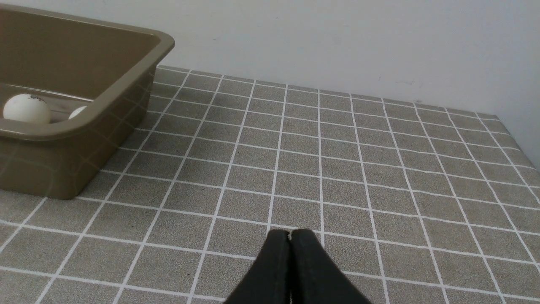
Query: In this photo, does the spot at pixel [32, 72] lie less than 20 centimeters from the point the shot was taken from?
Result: No
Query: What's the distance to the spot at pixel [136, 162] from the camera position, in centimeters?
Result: 38.6
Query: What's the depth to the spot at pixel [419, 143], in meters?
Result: 0.468
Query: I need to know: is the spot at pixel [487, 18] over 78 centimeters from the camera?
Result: No
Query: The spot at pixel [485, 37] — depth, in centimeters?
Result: 50.3
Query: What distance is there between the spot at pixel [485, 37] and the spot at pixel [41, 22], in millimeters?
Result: 533
